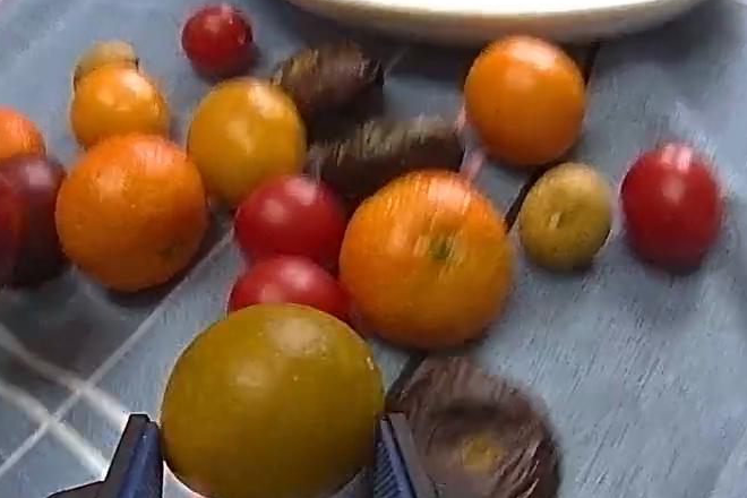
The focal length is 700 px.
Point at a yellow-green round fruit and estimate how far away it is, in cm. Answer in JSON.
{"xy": [272, 393], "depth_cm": 10.8}
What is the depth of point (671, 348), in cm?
15.7
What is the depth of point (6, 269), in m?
0.162
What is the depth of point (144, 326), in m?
0.198
